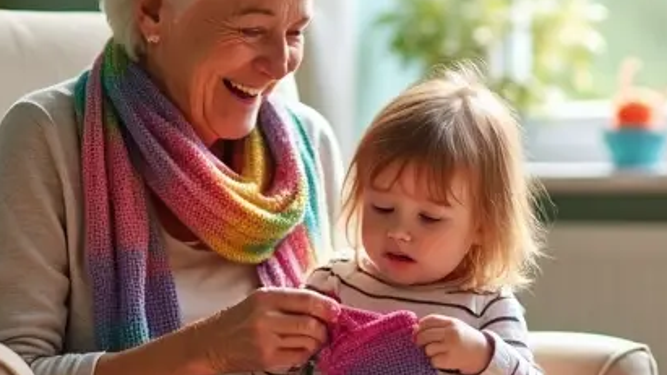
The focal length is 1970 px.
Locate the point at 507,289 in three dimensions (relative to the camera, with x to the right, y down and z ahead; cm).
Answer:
(18, 10, 201)

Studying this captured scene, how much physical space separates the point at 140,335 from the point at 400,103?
0.35 meters

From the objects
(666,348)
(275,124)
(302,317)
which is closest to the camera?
(302,317)

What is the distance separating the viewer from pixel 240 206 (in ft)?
6.74

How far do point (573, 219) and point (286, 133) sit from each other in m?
1.40

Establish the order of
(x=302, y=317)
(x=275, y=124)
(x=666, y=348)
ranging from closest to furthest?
(x=302, y=317), (x=275, y=124), (x=666, y=348)

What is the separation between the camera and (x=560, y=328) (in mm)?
3392

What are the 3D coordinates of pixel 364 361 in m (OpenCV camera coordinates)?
(0.03, 0.16, 1.84)

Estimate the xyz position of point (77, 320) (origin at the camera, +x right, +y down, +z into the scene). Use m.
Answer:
(-0.26, 0.14, 2.04)

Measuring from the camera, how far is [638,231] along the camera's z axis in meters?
3.33

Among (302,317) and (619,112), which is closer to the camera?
(302,317)

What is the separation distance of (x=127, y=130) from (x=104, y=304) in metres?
0.19

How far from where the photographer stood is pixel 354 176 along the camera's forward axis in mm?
1980

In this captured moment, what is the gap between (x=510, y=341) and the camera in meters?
1.96

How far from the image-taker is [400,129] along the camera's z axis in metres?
1.93

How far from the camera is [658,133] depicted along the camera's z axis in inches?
133

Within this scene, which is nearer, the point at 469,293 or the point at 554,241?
the point at 469,293

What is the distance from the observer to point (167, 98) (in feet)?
6.90

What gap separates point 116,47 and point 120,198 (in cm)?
19

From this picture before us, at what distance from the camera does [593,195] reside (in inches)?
137

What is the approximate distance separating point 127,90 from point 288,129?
0.22m

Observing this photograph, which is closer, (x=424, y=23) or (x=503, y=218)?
(x=503, y=218)

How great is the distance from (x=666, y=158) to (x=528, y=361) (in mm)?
1681
